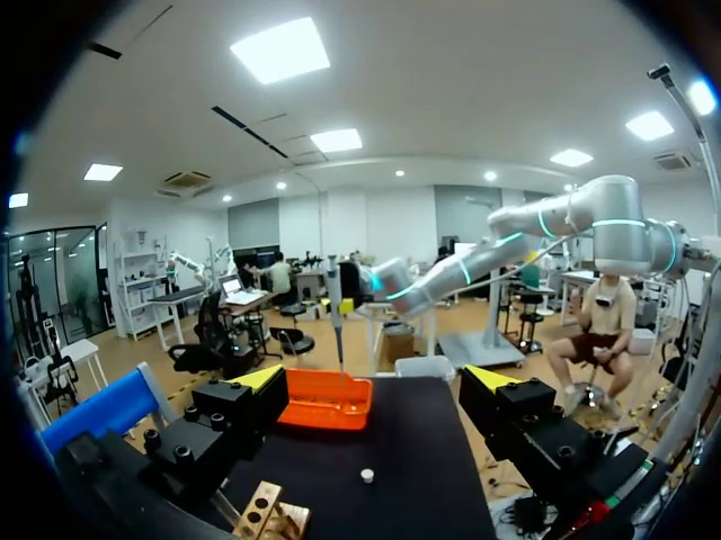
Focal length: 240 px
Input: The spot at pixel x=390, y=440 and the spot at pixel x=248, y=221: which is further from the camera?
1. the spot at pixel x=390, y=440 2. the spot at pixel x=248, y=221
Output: 2
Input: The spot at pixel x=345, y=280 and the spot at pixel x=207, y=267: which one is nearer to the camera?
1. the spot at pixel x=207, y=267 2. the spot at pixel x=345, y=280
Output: 2
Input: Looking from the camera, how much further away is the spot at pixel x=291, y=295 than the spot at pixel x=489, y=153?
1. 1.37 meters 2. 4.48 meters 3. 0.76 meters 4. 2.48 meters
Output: 1
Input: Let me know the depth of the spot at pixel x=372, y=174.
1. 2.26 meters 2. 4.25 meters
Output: 2
